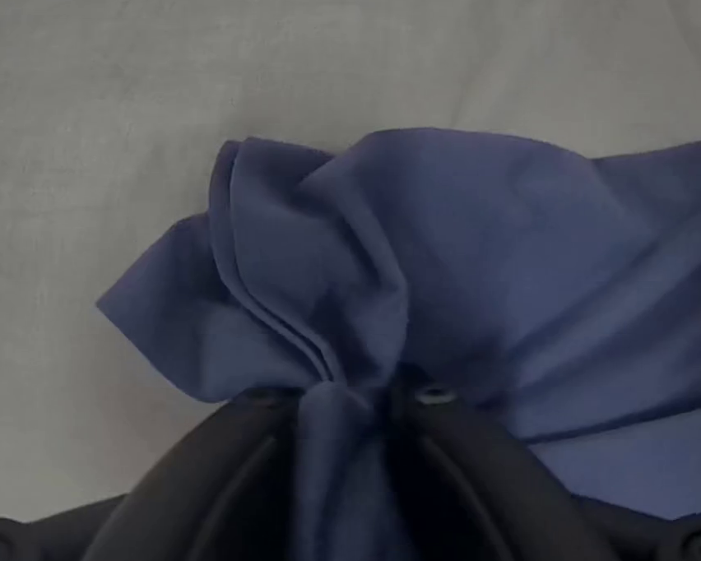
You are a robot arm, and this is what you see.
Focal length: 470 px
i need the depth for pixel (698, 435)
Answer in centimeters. Looks like 11.9 centimeters.
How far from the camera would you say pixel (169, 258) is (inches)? 4.4 inches, roughly.
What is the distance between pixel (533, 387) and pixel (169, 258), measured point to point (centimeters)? Straight line: 10.1 centimeters.
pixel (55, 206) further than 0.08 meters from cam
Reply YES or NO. YES
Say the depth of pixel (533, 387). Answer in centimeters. Roughly 12.1 centimeters.
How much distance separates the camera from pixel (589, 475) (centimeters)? Estimated at 11.5 centimeters.
